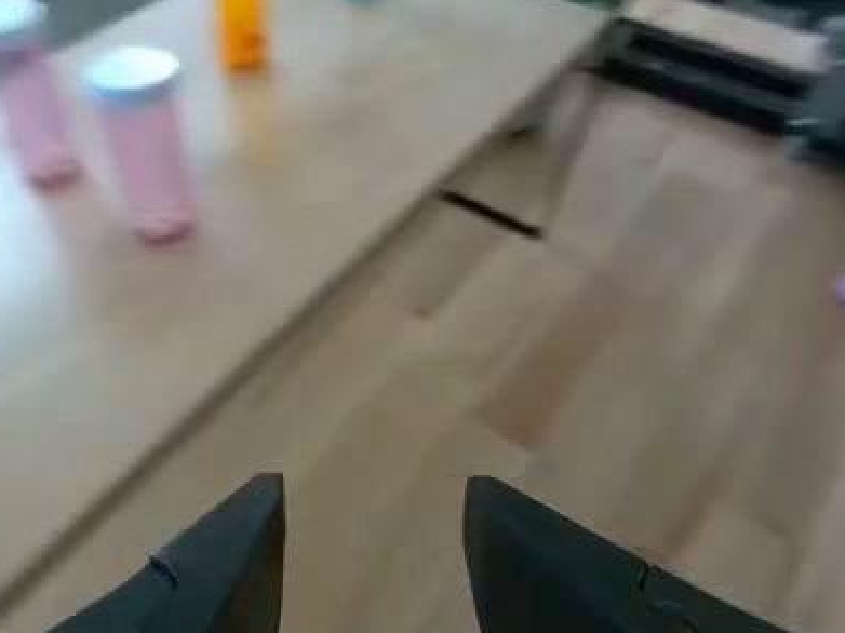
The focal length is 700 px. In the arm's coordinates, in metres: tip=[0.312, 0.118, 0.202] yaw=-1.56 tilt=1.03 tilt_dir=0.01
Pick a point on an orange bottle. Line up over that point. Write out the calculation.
Orange bottle: pixel (243, 37)
Where the gripper would land: below the image
Gap right in the image: about -0.045 m
Gap up in the image: about 0.267 m
Image right, in the arm's axes = (cos(yaw), sin(yaw)) = (cos(-1.56), sin(-1.56)) = (0.011, -1.000)
Image up, in the arm's axes = (-sin(yaw), cos(yaw)) = (1.000, 0.011)
Move = gap right * image right + gap up * image up = -0.045 * (0.011, -1.000) + 0.267 * (1.000, 0.011) = (0.267, 0.048) m
Goal = tip + move = (0.312, 0.118) + (0.267, 0.048) = (0.579, 0.166) m
Distance to move = sqrt(0.267^2 + 0.048^2) = 0.271 m
Lined up already (within 0.02 m)? 0.271 >= 0.02, so no
